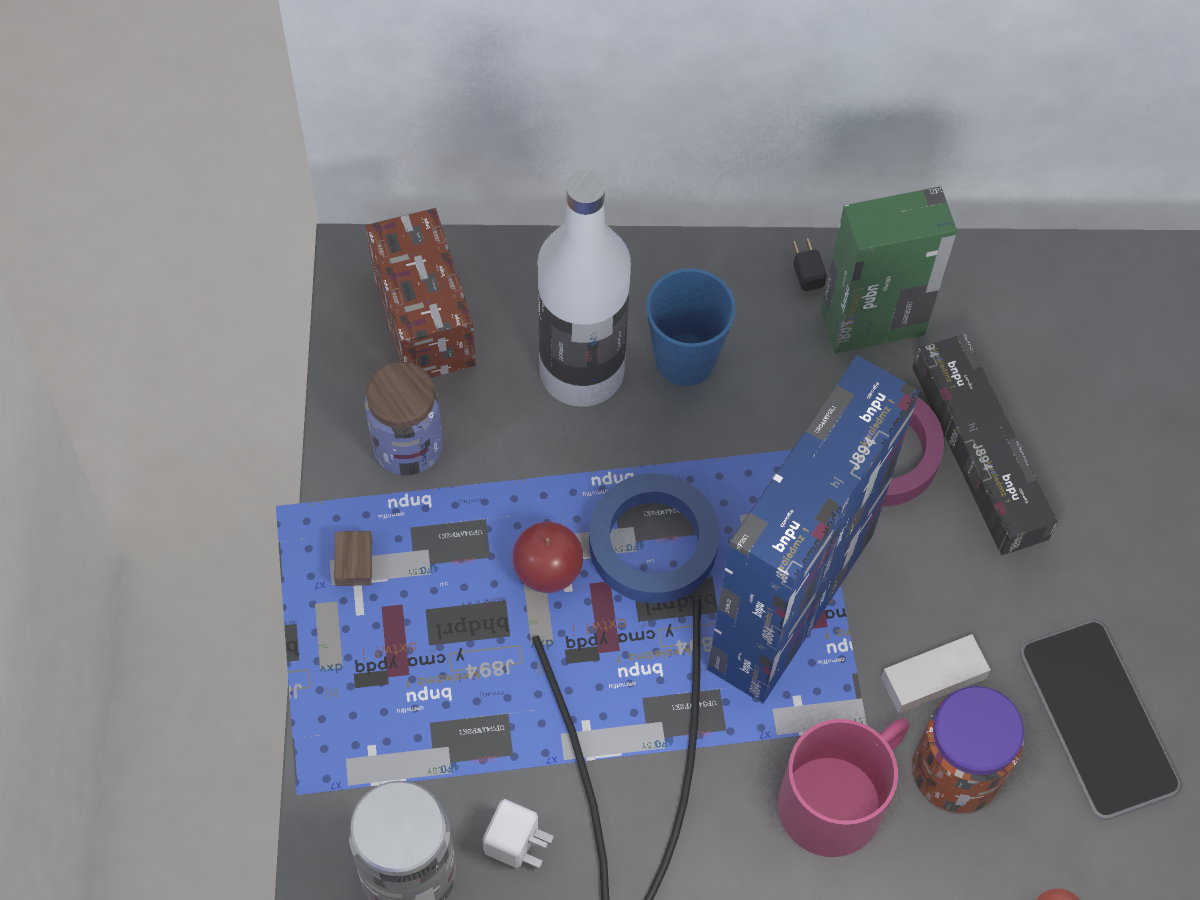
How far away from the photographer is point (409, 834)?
1662mm

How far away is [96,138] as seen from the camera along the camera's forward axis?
3.053 metres

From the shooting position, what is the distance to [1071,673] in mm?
1864

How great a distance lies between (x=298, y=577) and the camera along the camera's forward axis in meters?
1.898

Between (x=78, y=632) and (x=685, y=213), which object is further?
(x=78, y=632)

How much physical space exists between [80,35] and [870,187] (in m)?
1.452

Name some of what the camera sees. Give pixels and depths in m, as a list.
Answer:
- mug (839, 785): 1.823 m
- box (984, 445): 1.919 m

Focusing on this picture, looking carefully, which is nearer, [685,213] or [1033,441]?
[1033,441]

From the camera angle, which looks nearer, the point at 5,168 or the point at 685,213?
the point at 685,213

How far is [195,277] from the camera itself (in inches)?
116.61

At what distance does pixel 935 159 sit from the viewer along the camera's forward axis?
2.066 m

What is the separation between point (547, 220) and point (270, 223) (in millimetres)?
928

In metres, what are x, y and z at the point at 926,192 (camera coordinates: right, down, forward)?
(0.272, -0.214, 1.861)

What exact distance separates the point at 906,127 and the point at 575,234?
0.414 m

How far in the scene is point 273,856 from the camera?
2626mm

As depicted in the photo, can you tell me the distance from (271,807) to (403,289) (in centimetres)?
94.2

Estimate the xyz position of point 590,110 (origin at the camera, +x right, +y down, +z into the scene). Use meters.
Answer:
(-0.008, -0.303, 1.994)

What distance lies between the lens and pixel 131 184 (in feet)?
9.916
